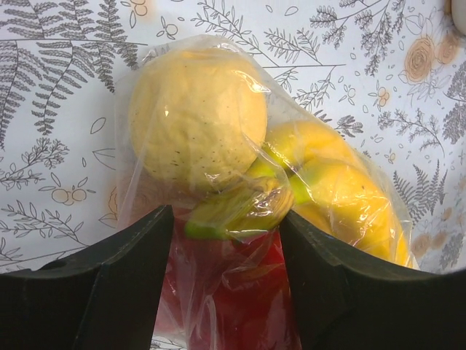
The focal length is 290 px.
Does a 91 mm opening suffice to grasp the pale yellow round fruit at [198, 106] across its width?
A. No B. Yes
B. Yes

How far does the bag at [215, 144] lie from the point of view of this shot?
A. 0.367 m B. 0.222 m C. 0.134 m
C. 0.134 m

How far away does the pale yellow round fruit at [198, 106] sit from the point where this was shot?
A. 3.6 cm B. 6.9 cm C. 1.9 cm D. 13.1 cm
D. 13.1 cm

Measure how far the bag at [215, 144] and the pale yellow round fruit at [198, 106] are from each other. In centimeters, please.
1.9 cm

